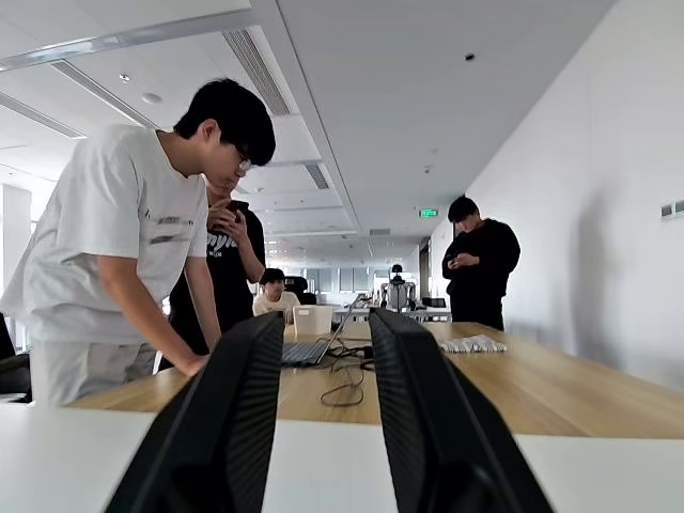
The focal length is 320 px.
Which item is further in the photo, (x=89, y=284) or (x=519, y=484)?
(x=89, y=284)

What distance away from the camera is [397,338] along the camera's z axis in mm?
74

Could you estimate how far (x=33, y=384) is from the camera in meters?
0.736

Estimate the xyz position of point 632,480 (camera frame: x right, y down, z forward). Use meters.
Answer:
(0.289, 0.197, 0.313)

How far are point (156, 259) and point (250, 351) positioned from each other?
0.884 meters

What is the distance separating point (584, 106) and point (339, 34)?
1.444 meters

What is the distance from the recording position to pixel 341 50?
196.3 cm

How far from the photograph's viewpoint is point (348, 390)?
637 millimetres

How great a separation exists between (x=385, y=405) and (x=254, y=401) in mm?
33

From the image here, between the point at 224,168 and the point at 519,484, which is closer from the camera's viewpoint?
the point at 519,484

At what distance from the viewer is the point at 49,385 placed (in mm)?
725

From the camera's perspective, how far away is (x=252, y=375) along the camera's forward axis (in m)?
0.070

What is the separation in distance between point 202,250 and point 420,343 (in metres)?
0.994

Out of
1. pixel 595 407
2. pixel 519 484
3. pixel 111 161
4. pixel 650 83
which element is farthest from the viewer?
pixel 650 83

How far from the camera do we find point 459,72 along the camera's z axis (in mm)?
2119

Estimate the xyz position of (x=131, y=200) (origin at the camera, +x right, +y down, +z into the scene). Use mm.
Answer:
(-460, -177, 722)

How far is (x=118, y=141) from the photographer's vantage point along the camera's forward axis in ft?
2.330

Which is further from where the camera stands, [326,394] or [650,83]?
[650,83]

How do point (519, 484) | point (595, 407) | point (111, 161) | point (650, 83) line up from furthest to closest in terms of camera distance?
point (650, 83) > point (111, 161) > point (595, 407) > point (519, 484)

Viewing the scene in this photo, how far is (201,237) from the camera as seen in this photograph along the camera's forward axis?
0.957 metres

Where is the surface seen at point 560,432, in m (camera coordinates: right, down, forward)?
(0.305, 0.210, 0.446)

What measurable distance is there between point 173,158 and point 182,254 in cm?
24.9

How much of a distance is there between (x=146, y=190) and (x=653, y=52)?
2.012 meters
